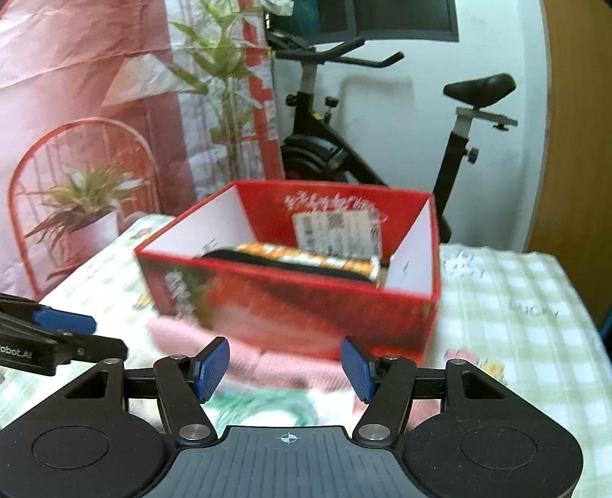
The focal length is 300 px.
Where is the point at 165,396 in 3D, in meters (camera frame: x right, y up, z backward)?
(-0.035, -0.037, -0.064)

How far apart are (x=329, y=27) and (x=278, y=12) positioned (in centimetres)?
26.8

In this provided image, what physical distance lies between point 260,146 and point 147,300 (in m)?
0.76

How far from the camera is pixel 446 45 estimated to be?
918 mm

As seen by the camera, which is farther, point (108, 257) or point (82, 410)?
point (108, 257)

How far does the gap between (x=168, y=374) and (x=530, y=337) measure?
0.41 m

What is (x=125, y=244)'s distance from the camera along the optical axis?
0.60 m

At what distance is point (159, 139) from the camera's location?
2.354 ft

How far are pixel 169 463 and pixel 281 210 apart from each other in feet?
1.45

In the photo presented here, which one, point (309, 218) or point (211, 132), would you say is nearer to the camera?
point (309, 218)

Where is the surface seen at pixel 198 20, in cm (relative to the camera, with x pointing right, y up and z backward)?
(-29.9, 68.6, -67.5)

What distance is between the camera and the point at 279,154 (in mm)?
1116

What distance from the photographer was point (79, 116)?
50.6 centimetres

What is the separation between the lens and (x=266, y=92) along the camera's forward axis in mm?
981

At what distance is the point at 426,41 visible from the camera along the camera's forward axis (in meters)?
0.95

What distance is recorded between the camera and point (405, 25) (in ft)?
3.44

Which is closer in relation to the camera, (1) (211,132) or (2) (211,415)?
(2) (211,415)

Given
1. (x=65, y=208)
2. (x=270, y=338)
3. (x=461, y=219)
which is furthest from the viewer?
(x=461, y=219)

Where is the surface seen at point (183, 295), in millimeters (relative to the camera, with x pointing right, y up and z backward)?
(-128, -47, -299)

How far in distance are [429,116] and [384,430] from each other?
1.30 m

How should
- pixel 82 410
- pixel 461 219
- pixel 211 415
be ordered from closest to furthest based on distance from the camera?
pixel 82 410
pixel 211 415
pixel 461 219

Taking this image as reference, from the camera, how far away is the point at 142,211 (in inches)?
28.83

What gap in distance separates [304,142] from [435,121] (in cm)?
55.0
